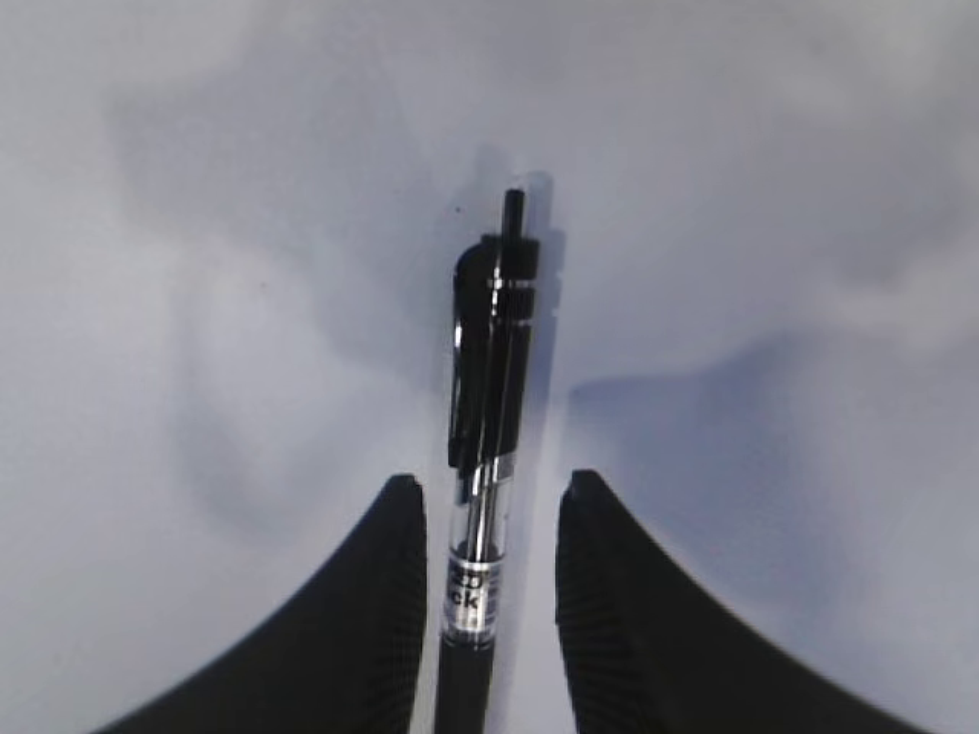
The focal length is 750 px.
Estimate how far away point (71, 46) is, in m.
0.155
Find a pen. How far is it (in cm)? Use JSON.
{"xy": [490, 457], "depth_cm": 14.6}
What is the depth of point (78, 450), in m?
0.174
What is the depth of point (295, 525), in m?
0.169
